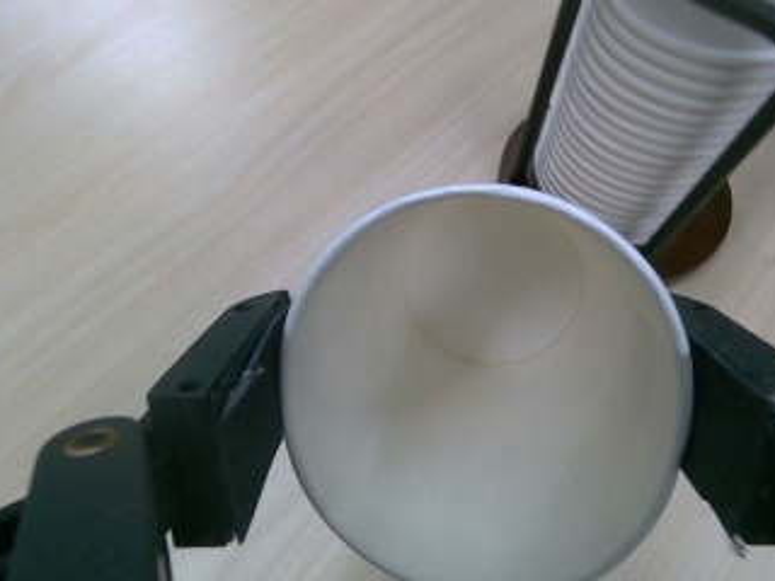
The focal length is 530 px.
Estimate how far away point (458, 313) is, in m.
0.134
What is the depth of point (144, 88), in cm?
27.0
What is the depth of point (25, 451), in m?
0.195
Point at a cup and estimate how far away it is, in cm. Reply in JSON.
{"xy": [488, 369], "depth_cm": 13.5}
